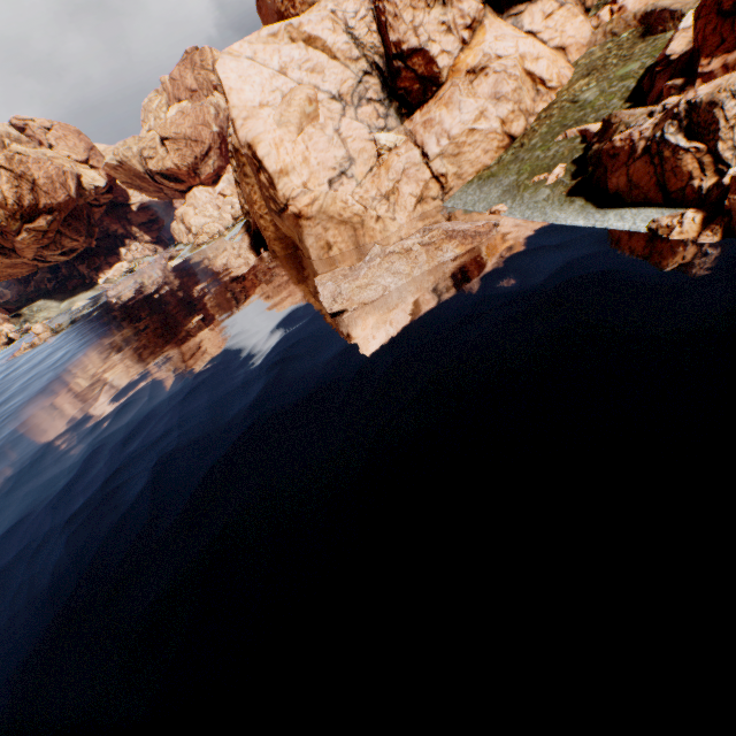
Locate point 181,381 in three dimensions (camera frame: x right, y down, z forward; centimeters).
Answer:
(-1350, 96, 2659)

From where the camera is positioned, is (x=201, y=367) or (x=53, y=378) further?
(x=53, y=378)

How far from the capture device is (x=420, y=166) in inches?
1378

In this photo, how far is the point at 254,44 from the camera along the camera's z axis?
123ft

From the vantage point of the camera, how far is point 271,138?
118 feet

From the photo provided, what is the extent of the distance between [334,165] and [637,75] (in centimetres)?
2612

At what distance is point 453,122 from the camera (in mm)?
33125

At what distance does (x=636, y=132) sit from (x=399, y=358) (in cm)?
1645

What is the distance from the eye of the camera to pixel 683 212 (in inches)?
656

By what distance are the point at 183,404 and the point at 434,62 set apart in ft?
128

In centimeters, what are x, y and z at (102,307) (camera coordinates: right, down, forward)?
(-5407, -1231, 7506)

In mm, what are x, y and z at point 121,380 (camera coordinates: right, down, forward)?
(-21827, 1068, 32562)

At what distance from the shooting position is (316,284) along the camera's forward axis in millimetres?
25656

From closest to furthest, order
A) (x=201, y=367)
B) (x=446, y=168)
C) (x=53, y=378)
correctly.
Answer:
1. (x=201, y=367)
2. (x=446, y=168)
3. (x=53, y=378)

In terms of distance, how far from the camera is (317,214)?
35.0 meters

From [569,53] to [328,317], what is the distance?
118ft

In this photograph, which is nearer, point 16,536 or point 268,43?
point 16,536

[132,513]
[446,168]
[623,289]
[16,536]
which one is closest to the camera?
[623,289]

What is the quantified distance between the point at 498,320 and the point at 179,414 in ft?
62.4

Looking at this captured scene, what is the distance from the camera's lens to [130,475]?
1927cm

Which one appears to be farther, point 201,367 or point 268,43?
point 268,43

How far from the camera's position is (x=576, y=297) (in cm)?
1574

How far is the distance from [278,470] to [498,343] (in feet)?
34.5
